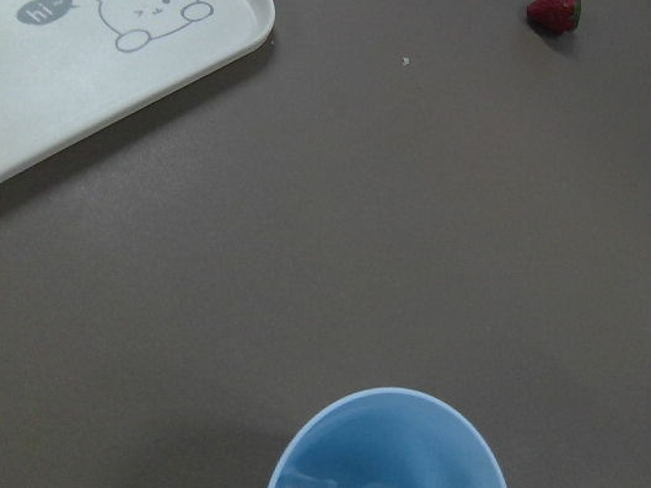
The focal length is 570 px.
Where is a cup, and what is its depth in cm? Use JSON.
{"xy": [397, 448], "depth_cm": 21.2}
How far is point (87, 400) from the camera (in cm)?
22.6
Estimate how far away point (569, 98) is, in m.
0.390
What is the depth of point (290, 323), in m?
0.264
